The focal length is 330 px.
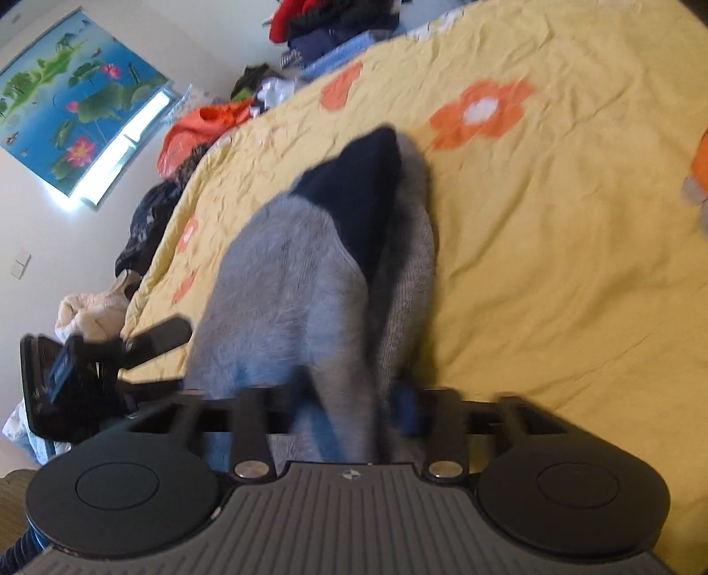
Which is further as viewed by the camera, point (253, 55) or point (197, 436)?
point (253, 55)

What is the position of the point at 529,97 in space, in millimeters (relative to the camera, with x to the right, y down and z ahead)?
(137, -152, 190)

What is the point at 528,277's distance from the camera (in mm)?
136

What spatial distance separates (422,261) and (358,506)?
0.12m

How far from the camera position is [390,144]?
0.18 meters

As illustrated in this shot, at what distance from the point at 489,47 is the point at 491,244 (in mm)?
275

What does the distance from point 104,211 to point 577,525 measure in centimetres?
243.0

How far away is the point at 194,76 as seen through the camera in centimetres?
208.0

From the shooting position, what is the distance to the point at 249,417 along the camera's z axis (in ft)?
0.25

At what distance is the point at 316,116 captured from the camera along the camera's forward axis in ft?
1.47

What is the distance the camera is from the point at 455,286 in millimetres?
160

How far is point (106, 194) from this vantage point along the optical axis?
169.9 cm

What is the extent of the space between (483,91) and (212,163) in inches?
25.52

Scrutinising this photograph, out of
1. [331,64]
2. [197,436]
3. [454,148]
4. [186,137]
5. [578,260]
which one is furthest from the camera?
[186,137]

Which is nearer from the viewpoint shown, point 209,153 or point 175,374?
point 175,374

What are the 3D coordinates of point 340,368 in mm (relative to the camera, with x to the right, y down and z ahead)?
(-4, 28, 124)

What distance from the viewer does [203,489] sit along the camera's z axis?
0.05m

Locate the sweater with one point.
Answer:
[287,287]
